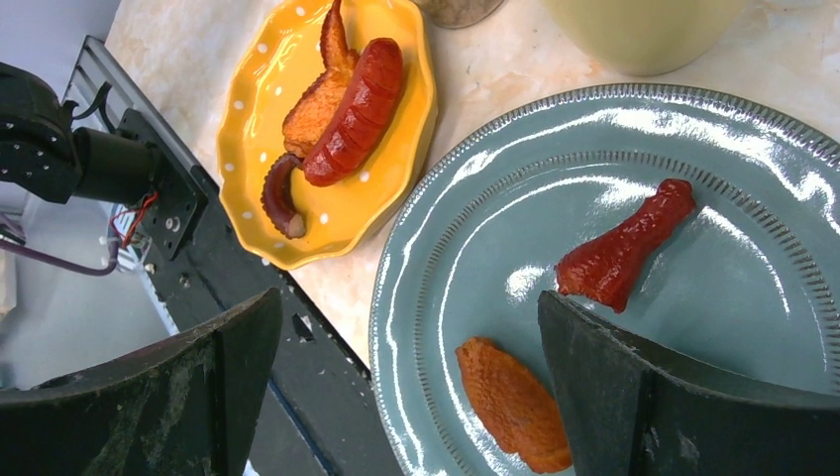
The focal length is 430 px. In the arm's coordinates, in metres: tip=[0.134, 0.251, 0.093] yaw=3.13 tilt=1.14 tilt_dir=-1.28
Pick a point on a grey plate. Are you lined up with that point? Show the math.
Grey plate: at (555, 198)
Where the gripper would land, going straight down: (495, 306)
Gap right in the image ~ 0.032 m
Gap up in the image ~ 0.048 m
Image right, in the arm's axes = (cos(yaw), sin(yaw)) = (cos(3.13), sin(3.13)) = (-1.000, 0.012)
Image up, in the arm's axes = (-sin(yaw), cos(yaw)) = (-0.012, -1.000)
Move = gap right * image right + gap up * image up = 0.032 * (-1.000, 0.012) + 0.048 * (-0.012, -1.000) = (-0.033, -0.048) m
Target = tip + move = (0.134, 0.251) + (-0.033, -0.048) = (0.101, 0.203) m
Distance to move = sqrt((-0.033)**2 + (-0.048)**2) = 0.058 m
Lined up (within 0.02 m)? 0.058 >= 0.02, so no
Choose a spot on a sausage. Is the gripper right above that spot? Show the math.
Sausage: at (625, 249)
Where the gripper would land, going straight down: (495, 306)
Gap right in the image ~ 0.063 m
Gap up in the image ~ 0.021 m
Image right, in the arm's axes = (cos(yaw), sin(yaw)) = (cos(3.13), sin(3.13)) = (-1.000, 0.012)
Image up, in the arm's axes = (-sin(yaw), cos(yaw)) = (-0.012, -1.000)
Move = gap right * image right + gap up * image up = 0.063 * (-1.000, 0.012) + 0.021 * (-0.012, -1.000) = (-0.063, -0.020) m
Target = tip + move = (0.134, 0.251) + (-0.063, -0.020) = (0.071, 0.231) m
Distance to move = sqrt((-0.063)**2 + (-0.020)**2) = 0.066 m
Lined up (within 0.02 m)? 0.066 >= 0.02, so no
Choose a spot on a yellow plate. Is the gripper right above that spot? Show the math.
Yellow plate: at (248, 149)
Where the gripper would land, going straight down: (495, 306)
Gap right in the image ~ -0.199 m
Gap up in the image ~ 0.124 m
Image right, in the arm's axes = (cos(yaw), sin(yaw)) = (cos(3.13), sin(3.13)) = (-1.000, 0.012)
Image up, in the arm's axes = (-sin(yaw), cos(yaw)) = (-0.012, -1.000)
Move = gap right * image right + gap up * image up = -0.199 * (-1.000, 0.012) + 0.124 * (-0.012, -1.000) = (0.198, -0.126) m
Target = tip + move = (0.134, 0.251) + (0.198, -0.126) = (0.332, 0.125) m
Distance to move = sqrt(0.198**2 + (-0.126)**2) = 0.235 m
Lined up (within 0.02 m)? 0.235 >= 0.02, so no
